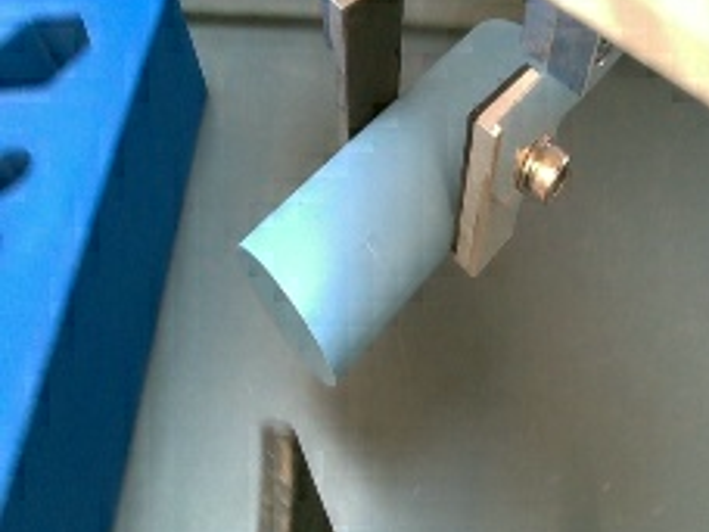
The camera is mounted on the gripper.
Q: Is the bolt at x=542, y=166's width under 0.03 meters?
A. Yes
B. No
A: A
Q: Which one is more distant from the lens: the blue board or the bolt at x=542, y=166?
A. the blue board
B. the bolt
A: A
